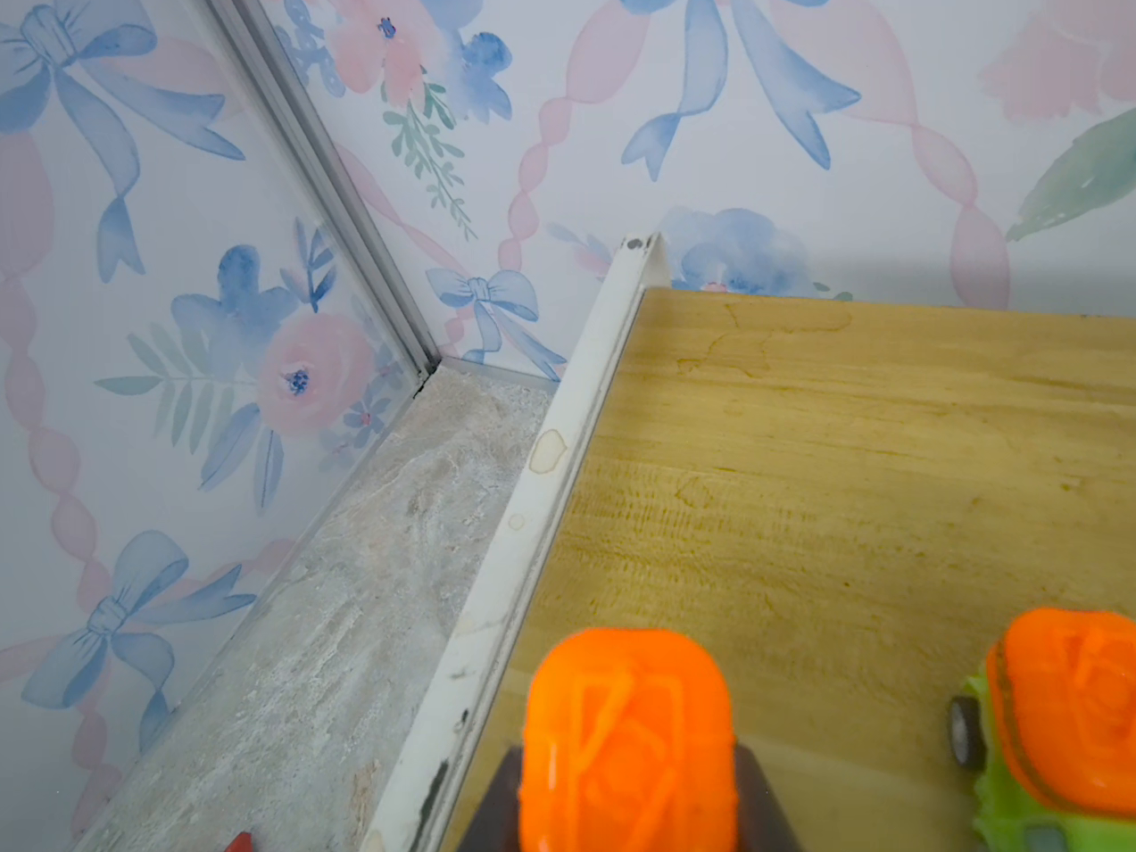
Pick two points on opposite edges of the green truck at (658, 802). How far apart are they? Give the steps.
Physical size ≈ 2.5 cm
Opposite edges: (519, 802), (737, 802)
Size in the image = 737 - 519 = 218 px
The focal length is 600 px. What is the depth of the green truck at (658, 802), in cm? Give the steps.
Distance = focal length × physical size / size in the image = 600 × 2.5 / 218 = 6.9 cm
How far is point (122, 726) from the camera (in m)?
0.541
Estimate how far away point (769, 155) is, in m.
0.422
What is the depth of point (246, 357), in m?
0.578
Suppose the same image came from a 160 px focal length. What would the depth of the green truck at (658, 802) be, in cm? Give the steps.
Distance = focal length × physical size / size in the image = 160 × 2.5 / 218 = 1.8 cm
